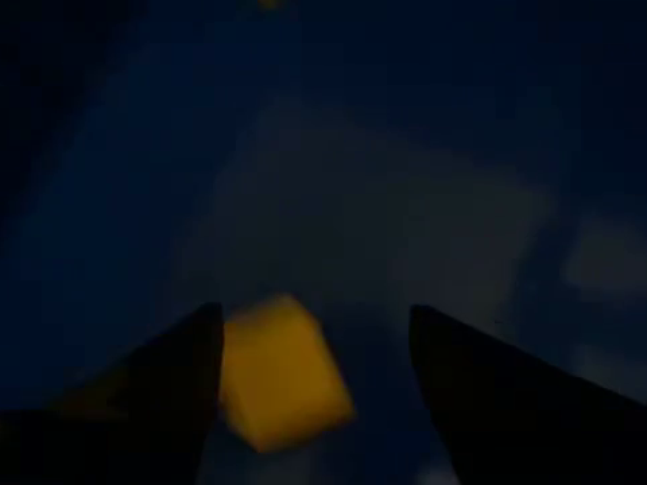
Q: How should the TCP move, along its own three axes, to reach the yellow block near (x=278, y=371)? (Unit: cm)
A: Left by 1.1 cm, then down by 1.9 cm, then forward by 0.6 cm
